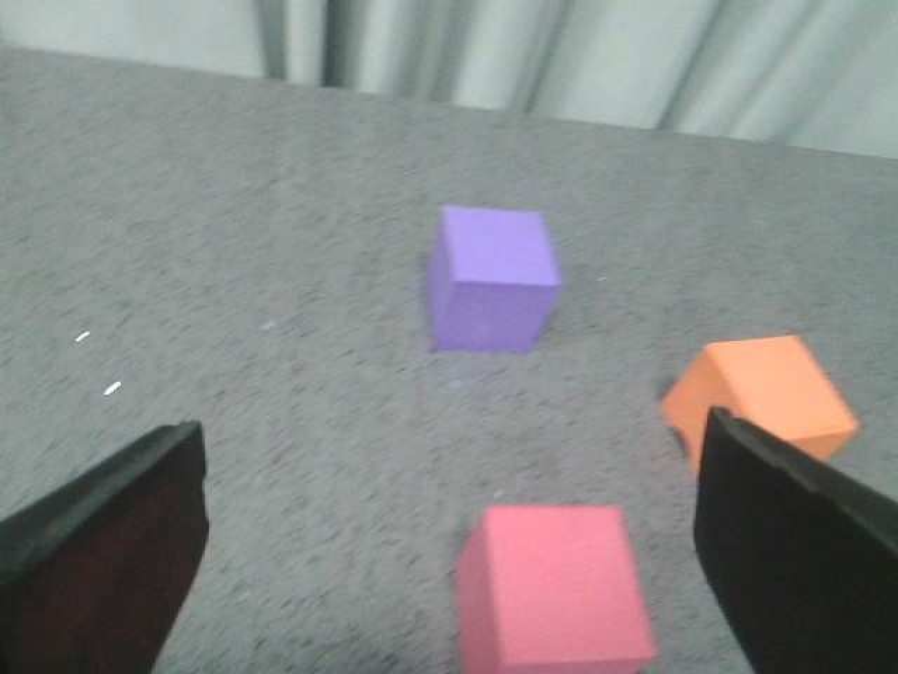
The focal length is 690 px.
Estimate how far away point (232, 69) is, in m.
0.552
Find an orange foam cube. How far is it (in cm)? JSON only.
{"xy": [772, 382], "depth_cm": 35.6}
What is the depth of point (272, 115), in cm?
52.6
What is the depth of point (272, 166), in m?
0.486
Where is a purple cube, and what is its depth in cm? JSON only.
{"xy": [494, 280], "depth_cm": 36.7}
